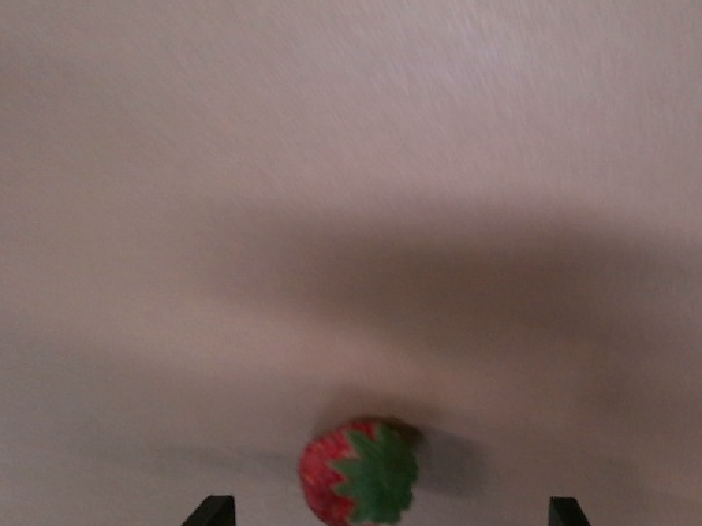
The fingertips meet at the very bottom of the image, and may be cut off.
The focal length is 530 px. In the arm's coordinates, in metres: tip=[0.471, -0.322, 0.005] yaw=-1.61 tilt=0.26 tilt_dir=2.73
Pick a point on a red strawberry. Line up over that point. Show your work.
Red strawberry: pixel (357, 469)
Going straight down, the gripper lands at: (393, 508)
Offset right in the image ≈ -0.010 m
Offset up in the image ≈ 0.016 m
Image right, in the arm's axes = (cos(yaw), sin(yaw)) = (cos(-1.61), sin(-1.61)) = (-0.039, -0.999)
Image up, in the arm's axes = (-sin(yaw), cos(yaw)) = (0.999, -0.039)
Move = offset right × image right + offset up × image up = -0.010 × (-0.039, -0.999) + 0.016 × (0.999, -0.039) = (0.016, 0.009) m
Goal = tip + move = (0.471, -0.322) + (0.016, 0.009) = (0.487, -0.313) m
Distance to move = √(0.016² + 0.009²) = 0.018 m
Lined up before the move (within 0.02 m)? 0.018 < 0.02, so yes
